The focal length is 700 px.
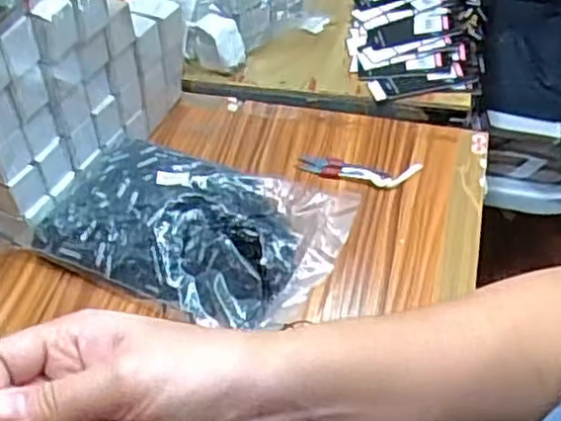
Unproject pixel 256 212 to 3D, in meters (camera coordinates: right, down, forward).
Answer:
(-0.023, 0.002, 0.675)

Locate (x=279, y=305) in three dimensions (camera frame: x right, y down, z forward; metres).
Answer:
(-0.001, 0.084, 0.620)

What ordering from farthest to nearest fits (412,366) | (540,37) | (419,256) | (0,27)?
(540,37) > (419,256) > (0,27) > (412,366)

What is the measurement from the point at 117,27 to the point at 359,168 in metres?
0.29

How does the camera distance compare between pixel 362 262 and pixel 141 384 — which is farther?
pixel 362 262

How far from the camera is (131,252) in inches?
25.61

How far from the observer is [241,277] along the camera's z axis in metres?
0.63

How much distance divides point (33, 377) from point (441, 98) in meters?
0.66

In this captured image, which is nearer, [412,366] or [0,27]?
[412,366]

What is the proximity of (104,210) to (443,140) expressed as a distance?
392 millimetres

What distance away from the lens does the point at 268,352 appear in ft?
0.93

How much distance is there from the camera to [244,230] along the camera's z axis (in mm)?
655

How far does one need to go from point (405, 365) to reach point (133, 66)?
0.53m

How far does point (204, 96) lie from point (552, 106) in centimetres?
73.7

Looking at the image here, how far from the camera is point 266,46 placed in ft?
2.99

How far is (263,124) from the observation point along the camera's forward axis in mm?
818

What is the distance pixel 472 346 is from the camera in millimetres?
330

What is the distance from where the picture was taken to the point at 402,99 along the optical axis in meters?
0.84

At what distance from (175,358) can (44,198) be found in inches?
18.15

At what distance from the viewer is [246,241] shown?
64.5 centimetres

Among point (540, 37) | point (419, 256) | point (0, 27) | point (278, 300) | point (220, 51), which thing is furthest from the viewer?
point (540, 37)

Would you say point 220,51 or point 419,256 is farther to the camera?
point 220,51

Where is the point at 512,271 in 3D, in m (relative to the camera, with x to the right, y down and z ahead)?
(0.584, 0.154, 1.803)
